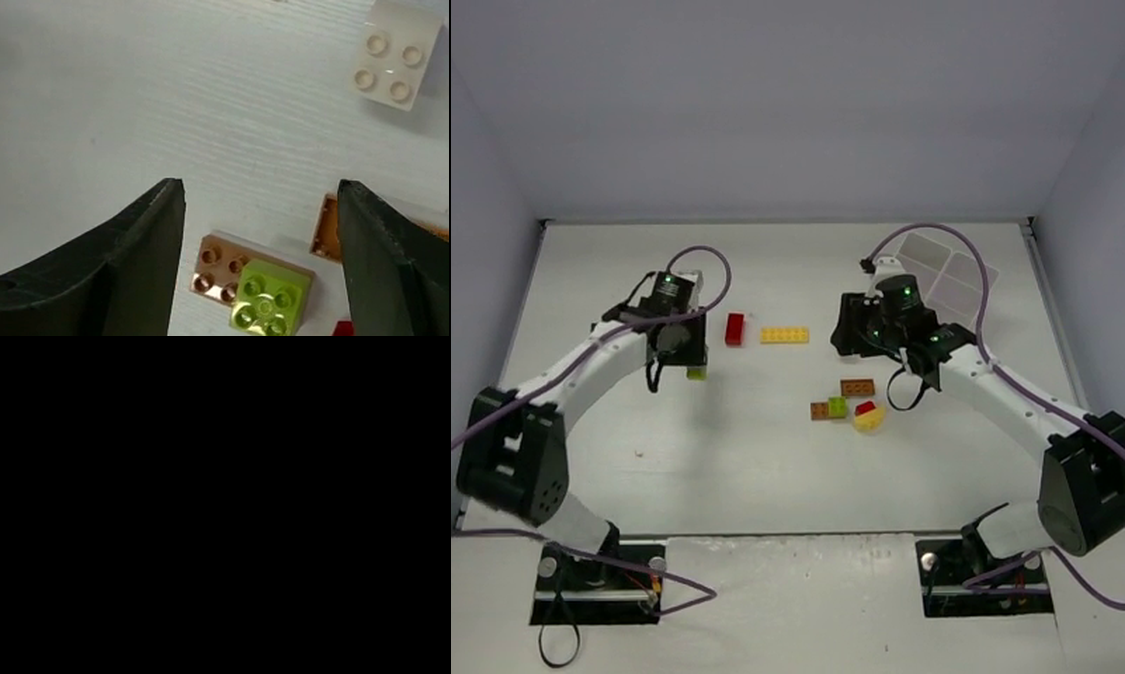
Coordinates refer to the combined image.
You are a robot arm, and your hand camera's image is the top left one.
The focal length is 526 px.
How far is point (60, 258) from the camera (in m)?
0.09
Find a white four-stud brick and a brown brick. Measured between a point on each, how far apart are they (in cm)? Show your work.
White four-stud brick: at (399, 53), depth ≈ 22.7 cm
Brown brick: at (214, 269), depth ≈ 28.5 cm
Difference across the image ≈ 13.9 cm
Depth difference = 28.5 - 22.7 = 5.8 cm
Distance = sqrt(difference across the image^2 + depth difference^2) = sqrt(13.9^2 + 5.8^2) = 15.1 cm
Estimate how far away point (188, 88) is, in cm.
29.9
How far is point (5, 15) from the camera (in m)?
0.34
